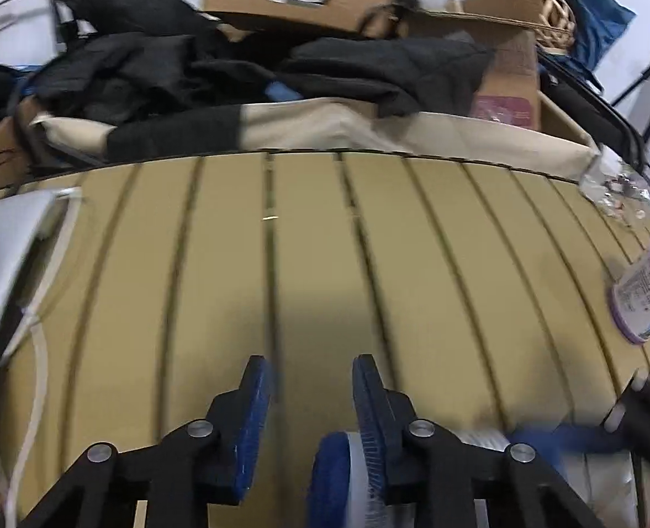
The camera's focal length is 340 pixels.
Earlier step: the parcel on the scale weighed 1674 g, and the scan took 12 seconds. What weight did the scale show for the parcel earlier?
The scale showed 1674 g for the parcel.
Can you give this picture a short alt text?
A black gripper with two fingers reaches over a tan slatted surface, with dark fabric and cardboard boxes piled behind it.
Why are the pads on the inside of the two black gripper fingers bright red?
They aren't red; the pads on the inside of the fingers are blue.
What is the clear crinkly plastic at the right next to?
It is next to the beige-edged container holding dark fabric, by the far edge of the slatted surface.
Looking at this photo, what's the depth of the point at (199,372), in cm?
~15.7 centimetres.
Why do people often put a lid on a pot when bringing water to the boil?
A lid keeps heat and steam in, so the water boils sooner.
How far away does the point at (350,501) sit from the point where this was shot, in cm?
~7.7 centimetres.
